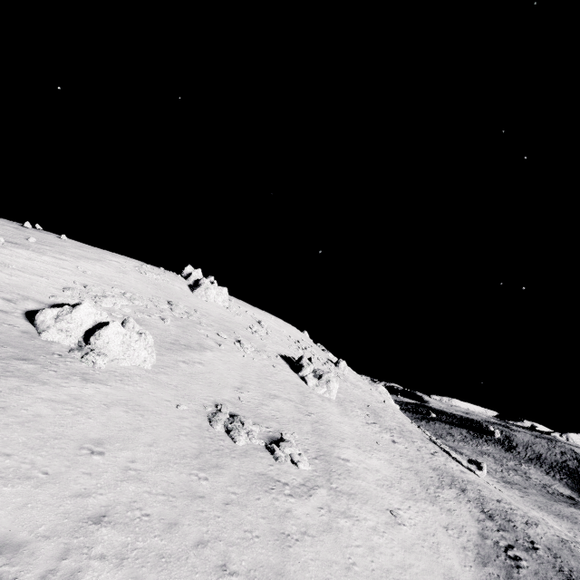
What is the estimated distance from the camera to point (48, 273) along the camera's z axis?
26.4 meters

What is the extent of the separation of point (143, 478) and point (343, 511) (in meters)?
10.5

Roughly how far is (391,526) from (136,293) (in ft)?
99.7

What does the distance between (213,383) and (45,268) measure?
65.1 feet

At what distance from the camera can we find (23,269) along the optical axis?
80.9 feet

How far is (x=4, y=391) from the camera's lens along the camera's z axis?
11.9 metres

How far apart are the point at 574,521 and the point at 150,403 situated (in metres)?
59.5

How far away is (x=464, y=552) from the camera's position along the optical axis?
17078 millimetres

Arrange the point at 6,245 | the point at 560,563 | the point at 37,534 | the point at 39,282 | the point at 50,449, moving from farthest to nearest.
the point at 6,245 → the point at 39,282 → the point at 560,563 → the point at 50,449 → the point at 37,534

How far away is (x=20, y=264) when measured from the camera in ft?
83.5

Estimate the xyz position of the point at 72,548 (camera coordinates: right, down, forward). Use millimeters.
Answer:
(-5857, 6953, 7793)

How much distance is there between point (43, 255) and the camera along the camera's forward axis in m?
30.0

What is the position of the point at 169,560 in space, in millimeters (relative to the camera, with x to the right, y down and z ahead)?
(-3604, 8118, 8703)

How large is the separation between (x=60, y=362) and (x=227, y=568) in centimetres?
1296

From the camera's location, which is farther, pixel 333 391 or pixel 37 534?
pixel 333 391

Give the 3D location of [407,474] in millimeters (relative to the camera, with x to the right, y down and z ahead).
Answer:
(10016, 15739, 24750)

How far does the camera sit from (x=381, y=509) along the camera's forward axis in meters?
17.5

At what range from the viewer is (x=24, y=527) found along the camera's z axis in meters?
7.75

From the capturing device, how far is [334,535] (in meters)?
13.4

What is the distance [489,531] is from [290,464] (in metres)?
15.9

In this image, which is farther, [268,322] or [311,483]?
[268,322]

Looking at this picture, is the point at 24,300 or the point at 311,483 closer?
the point at 311,483

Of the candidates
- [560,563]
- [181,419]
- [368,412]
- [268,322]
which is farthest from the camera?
[268,322]
